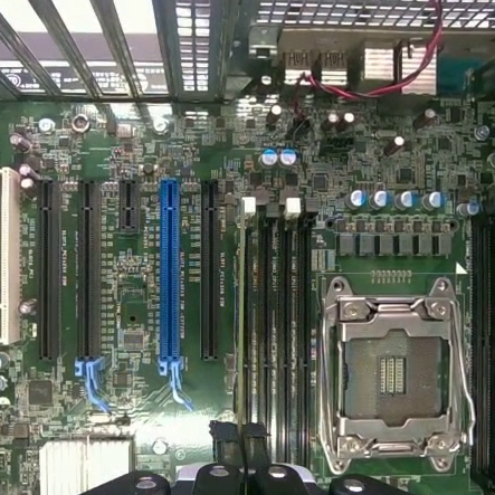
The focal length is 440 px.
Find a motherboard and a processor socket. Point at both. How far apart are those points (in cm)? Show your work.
Motherboard: pixel (281, 265), depth ≈ 23.2 cm
Processor socket: pixel (392, 390), depth ≈ 23.2 cm
Gap in the image plane ≈ 8.9 cm
Depth gap = 23.2 - 23.2 = 0.0 cm
Distance = √(gap in the image plane² + depth gap²) = √(8.9² + 0.0²) = 8.9 cm
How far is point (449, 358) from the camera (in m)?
0.23
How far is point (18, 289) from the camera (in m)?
0.23
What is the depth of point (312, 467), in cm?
23.2
